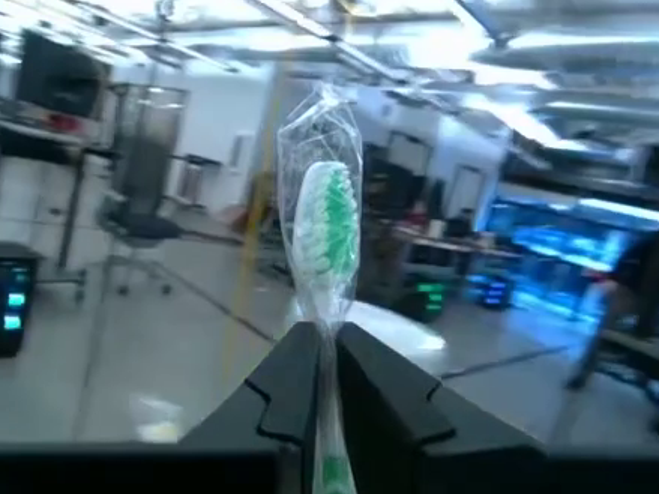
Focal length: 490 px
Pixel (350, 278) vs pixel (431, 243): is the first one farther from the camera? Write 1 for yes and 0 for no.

0

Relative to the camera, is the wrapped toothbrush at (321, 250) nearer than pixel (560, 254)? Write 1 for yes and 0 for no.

1

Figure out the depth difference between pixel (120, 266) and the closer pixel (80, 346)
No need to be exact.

1.5 metres

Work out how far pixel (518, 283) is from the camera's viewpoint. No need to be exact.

5.4 metres

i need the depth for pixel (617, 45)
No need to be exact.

4.2 metres

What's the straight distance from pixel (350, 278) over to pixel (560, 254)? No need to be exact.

5.7 metres

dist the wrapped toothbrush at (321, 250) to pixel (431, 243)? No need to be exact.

5.0 metres

